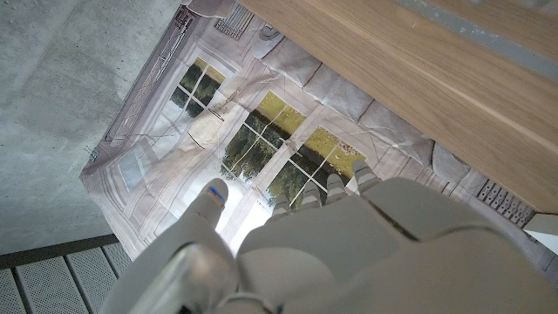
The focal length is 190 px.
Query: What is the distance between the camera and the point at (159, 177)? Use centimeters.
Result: about 63 cm
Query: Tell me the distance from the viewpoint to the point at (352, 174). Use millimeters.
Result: about 468 mm
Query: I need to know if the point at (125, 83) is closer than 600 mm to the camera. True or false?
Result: false
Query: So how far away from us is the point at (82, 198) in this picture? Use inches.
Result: about 43 in
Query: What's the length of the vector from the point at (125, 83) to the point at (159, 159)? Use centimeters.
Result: about 50 cm
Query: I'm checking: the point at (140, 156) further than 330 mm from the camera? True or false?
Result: true
